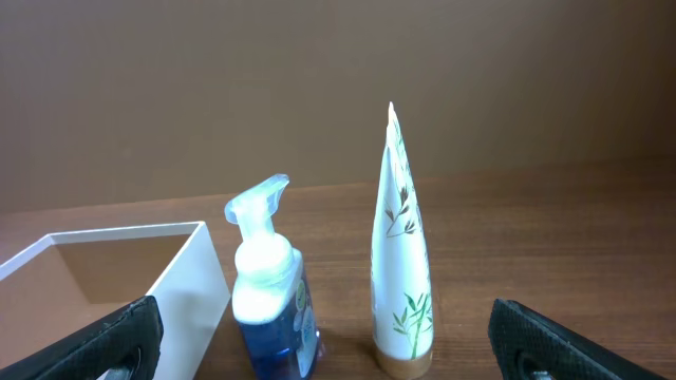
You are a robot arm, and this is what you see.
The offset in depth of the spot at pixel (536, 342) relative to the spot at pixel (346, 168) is -55.3cm.
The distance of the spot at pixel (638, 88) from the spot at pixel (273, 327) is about 65.3cm.
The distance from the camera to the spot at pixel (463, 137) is 59.0cm.
